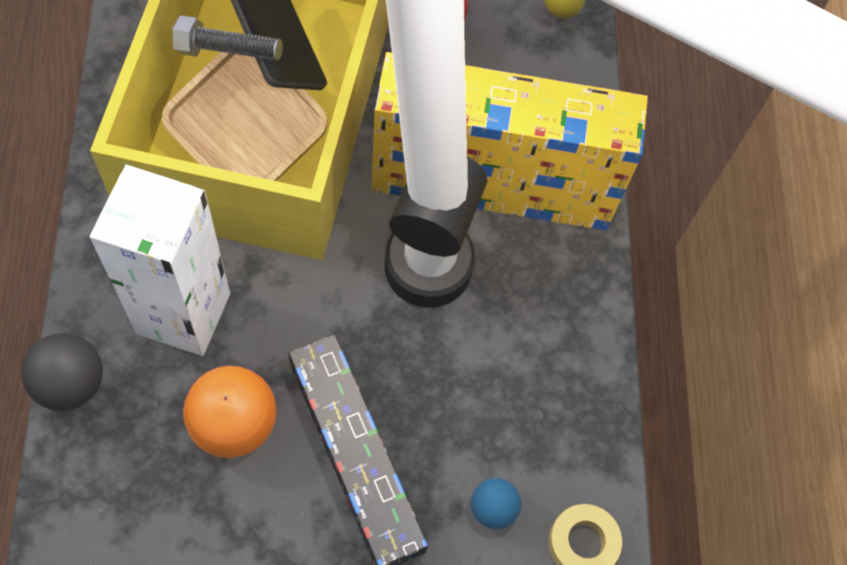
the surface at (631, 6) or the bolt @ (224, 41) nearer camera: the surface at (631, 6)
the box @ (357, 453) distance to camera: 96.0 cm
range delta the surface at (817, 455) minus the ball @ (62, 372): 29.9 cm
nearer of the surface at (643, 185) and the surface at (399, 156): the surface at (399, 156)
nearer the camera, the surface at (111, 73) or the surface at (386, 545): the surface at (386, 545)
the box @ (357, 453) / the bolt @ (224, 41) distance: 38.5 cm
